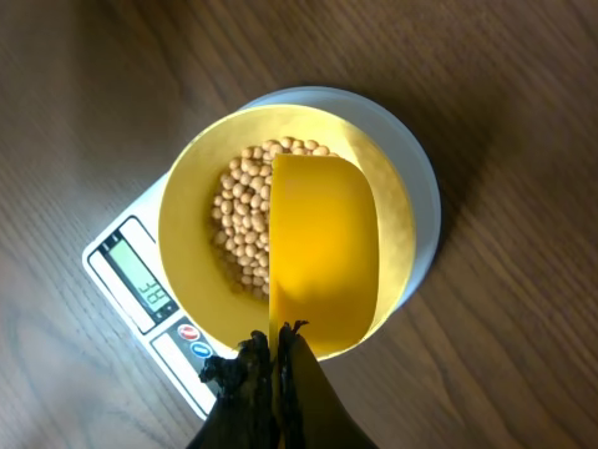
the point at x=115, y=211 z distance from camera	28 cm
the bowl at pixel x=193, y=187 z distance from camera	20 cm
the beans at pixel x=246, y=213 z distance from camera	22 cm
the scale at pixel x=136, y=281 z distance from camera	26 cm
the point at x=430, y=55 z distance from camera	24 cm
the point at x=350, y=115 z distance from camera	21 cm
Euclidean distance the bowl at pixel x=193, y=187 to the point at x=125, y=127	10 cm
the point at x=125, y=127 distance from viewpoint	27 cm
